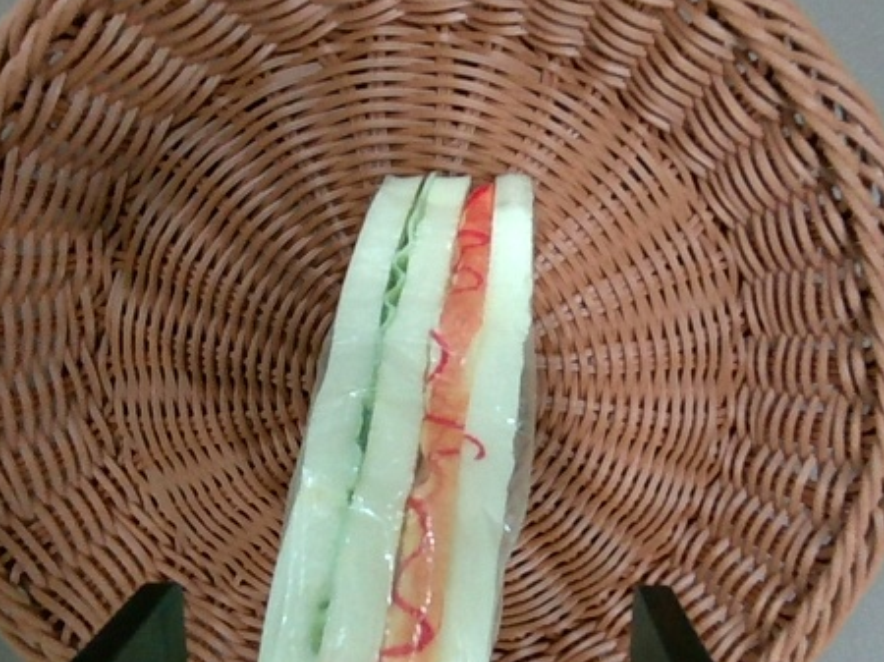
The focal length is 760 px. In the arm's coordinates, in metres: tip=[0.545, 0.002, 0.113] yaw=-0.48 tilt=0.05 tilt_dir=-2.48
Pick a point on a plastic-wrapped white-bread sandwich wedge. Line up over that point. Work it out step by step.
Plastic-wrapped white-bread sandwich wedge: pixel (409, 484)
Going straight down, the gripper lands at: (414, 595)
Error right in the image ≈ -0.002 m
Error up in the image ≈ 0.021 m
Image right, in the arm's axes = (cos(yaw), sin(yaw)) = (cos(-0.48), sin(-0.48)) = (0.887, -0.462)
Image up, in the arm's axes = (-sin(yaw), cos(yaw)) = (0.462, 0.887)
Move = error right · image right + error up · image up = -0.002 · (0.887, -0.462) + 0.021 · (0.462, 0.887) = (0.008, 0.020) m
Target = tip + move = (0.545, 0.002) + (0.008, 0.020) = (0.553, 0.022) m
Distance to move = √(0.008² + 0.020²) = 0.022 m
Already lined up (within 0.02 m)? 0.022 ≥ 0.02, so no
